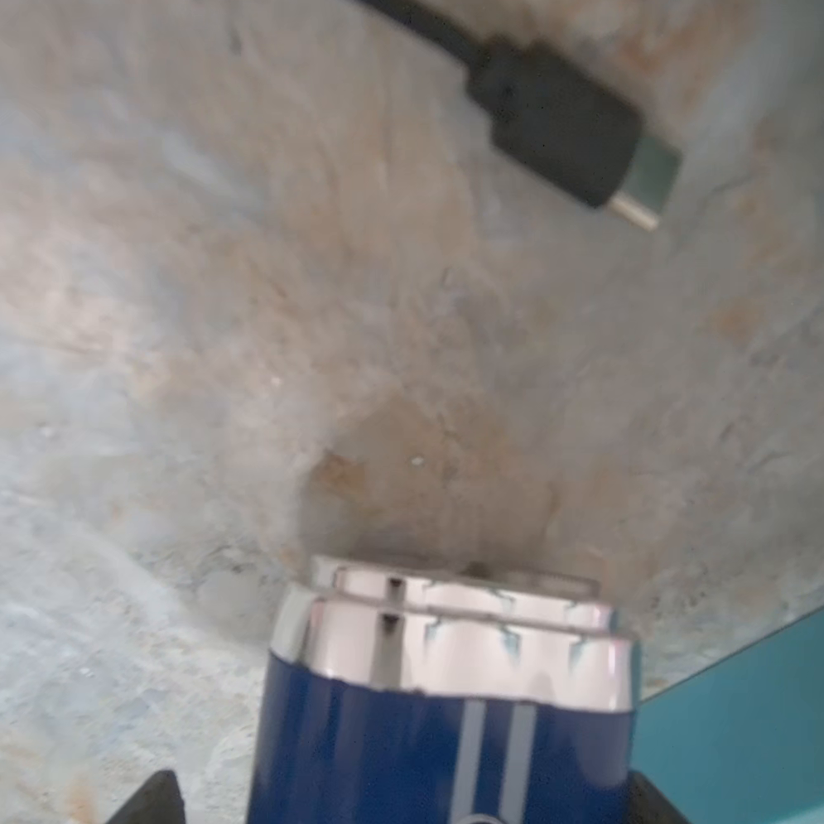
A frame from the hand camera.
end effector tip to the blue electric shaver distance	3.5 cm.
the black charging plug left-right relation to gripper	Right.
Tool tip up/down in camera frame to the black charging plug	Up.
